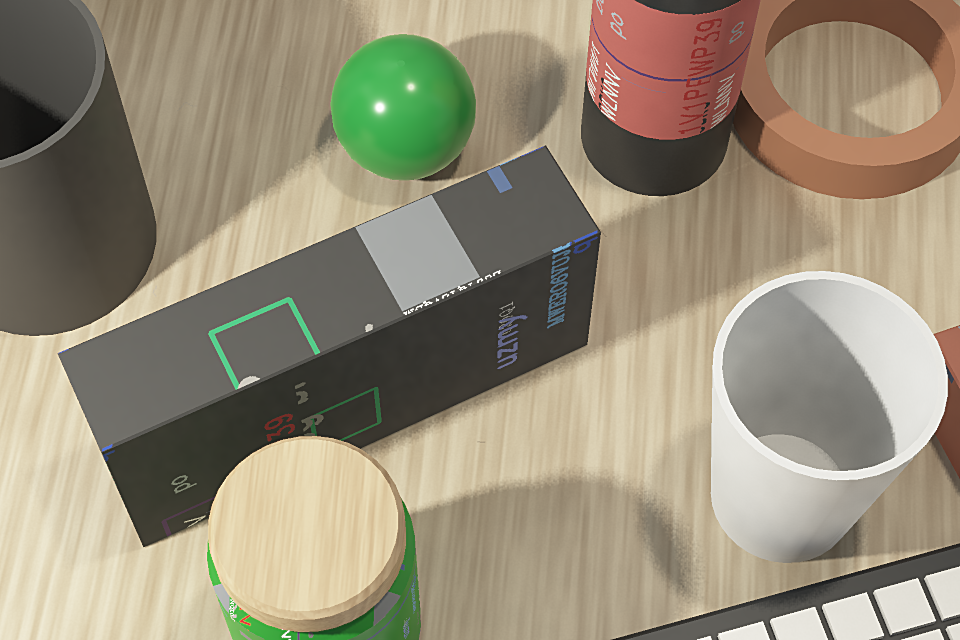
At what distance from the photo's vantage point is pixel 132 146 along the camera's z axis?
65.3cm

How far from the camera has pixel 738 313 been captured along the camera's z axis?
57.2cm

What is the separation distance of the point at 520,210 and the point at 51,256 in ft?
0.554

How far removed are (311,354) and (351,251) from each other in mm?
41

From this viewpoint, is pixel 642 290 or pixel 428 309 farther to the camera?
pixel 642 290

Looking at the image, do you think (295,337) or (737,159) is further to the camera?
(737,159)

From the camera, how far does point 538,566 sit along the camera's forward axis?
63.6cm

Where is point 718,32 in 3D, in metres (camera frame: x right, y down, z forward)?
(0.083, -0.100, 0.622)

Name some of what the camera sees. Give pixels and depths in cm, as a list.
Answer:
- box (341, 337): 58.5 cm

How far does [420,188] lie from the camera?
712 millimetres

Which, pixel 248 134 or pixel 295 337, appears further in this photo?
pixel 248 134

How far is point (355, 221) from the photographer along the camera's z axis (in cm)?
70.5

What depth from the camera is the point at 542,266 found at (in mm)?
606

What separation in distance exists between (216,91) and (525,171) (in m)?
0.177

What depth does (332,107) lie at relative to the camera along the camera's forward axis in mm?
689

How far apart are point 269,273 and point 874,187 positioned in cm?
25.3

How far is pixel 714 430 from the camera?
588mm

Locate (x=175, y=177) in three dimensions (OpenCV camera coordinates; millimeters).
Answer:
(-122, -57, 714)
